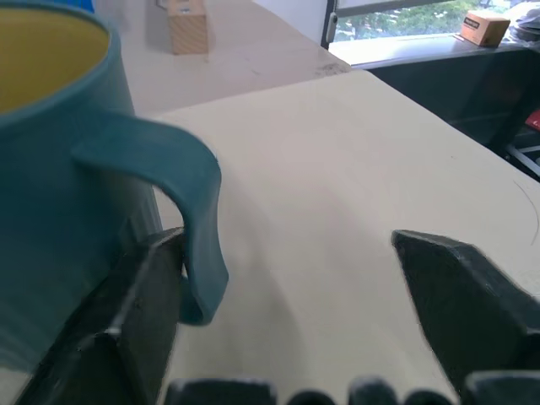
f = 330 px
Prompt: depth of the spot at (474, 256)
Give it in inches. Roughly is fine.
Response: Approximately 3in.

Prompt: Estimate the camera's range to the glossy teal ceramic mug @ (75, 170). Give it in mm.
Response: Approximately 68mm.

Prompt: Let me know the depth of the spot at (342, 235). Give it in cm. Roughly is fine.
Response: Approximately 16cm.

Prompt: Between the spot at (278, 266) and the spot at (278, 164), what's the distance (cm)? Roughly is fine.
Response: Approximately 7cm.

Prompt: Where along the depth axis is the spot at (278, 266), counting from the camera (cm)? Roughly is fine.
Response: Approximately 15cm.

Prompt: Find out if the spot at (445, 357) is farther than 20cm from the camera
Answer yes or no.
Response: No.

